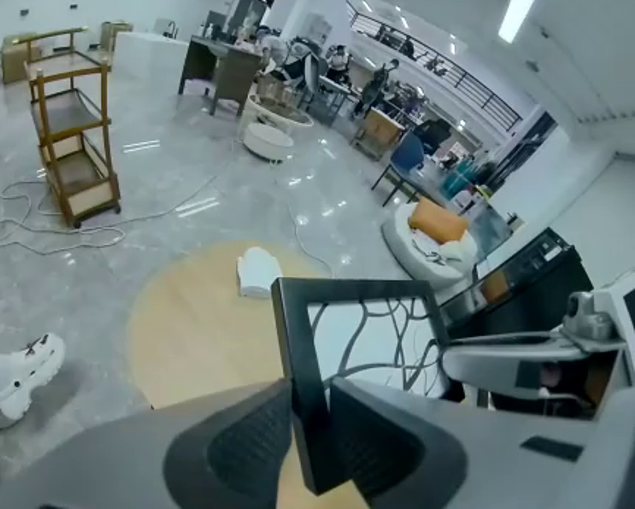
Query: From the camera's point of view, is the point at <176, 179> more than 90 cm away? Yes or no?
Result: Yes.
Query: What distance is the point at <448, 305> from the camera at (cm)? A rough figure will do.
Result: 160 cm.
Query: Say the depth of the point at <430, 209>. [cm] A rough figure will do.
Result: 197 cm.
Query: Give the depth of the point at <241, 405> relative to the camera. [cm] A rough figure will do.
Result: 7 cm.
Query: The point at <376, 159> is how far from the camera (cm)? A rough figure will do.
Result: 366 cm.
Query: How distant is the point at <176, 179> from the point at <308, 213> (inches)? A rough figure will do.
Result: 37 in.
